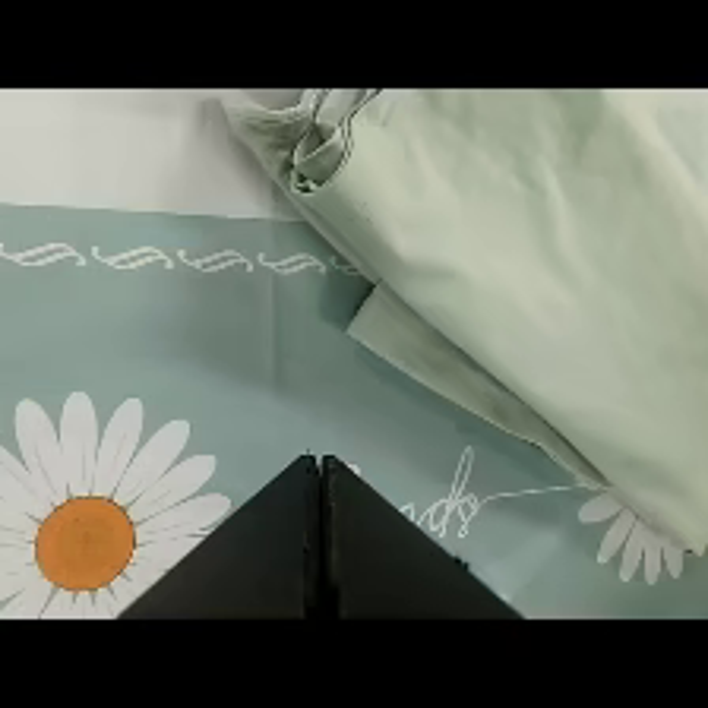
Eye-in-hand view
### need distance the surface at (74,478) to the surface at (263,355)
Somewhere around 3.7in.

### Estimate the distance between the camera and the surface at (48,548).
Close to 11.6in.

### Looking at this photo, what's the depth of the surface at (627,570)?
It's about 16.9in away.

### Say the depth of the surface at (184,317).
Somewhere near 12.6in.

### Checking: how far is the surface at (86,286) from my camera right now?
That's 11.9in.

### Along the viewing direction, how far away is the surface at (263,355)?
Approximately 13.2in.

